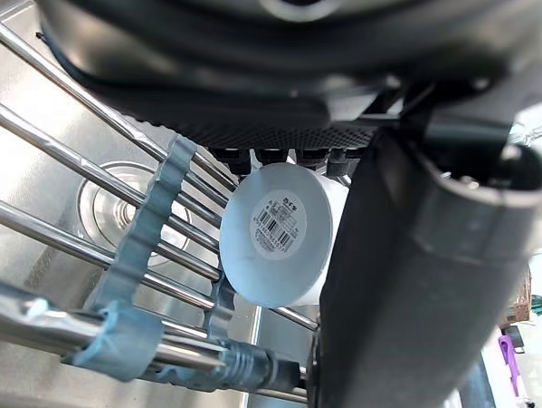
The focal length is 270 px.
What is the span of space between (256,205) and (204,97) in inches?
2.85

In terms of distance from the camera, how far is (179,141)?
0.141 m

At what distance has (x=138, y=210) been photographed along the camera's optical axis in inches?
4.69

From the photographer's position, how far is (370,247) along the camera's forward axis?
49 mm

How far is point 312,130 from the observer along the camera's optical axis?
2.61 inches

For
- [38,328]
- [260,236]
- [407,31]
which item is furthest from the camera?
[260,236]

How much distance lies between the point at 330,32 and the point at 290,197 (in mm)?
77

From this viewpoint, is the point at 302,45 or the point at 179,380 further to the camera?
the point at 179,380

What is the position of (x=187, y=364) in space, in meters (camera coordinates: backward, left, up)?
(-0.079, 0.025, -0.048)

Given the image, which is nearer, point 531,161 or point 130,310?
point 531,161

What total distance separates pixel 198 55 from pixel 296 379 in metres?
0.105

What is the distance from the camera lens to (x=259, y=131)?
0.069 meters

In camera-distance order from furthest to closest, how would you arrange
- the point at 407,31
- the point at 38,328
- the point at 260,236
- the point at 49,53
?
the point at 49,53, the point at 260,236, the point at 38,328, the point at 407,31

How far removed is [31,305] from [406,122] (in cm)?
9.3

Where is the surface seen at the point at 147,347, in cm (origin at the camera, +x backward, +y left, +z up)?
(-7.3, 3.4, -4.0)

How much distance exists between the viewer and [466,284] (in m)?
0.041

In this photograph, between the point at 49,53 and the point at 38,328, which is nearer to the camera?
the point at 38,328

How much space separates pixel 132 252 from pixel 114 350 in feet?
0.135

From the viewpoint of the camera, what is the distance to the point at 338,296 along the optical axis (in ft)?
0.192

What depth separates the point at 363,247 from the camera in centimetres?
5.2

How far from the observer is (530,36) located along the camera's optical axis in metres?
0.038

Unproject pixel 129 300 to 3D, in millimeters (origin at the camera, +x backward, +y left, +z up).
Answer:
(-102, 53, -36)
